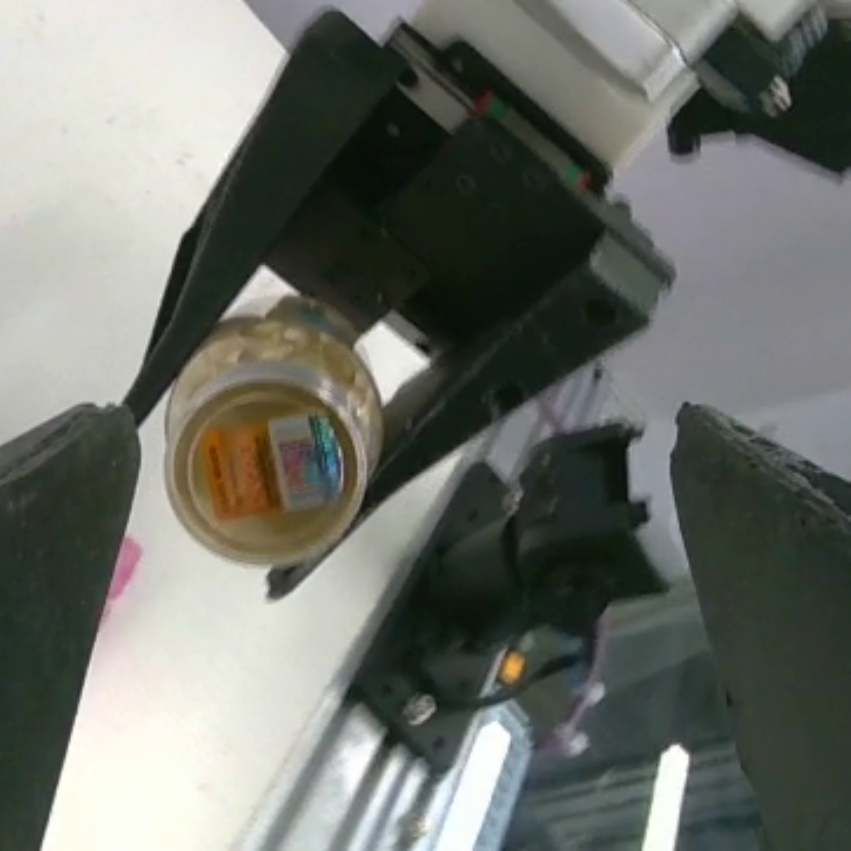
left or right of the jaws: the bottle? left
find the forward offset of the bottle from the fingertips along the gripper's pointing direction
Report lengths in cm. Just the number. 1.9
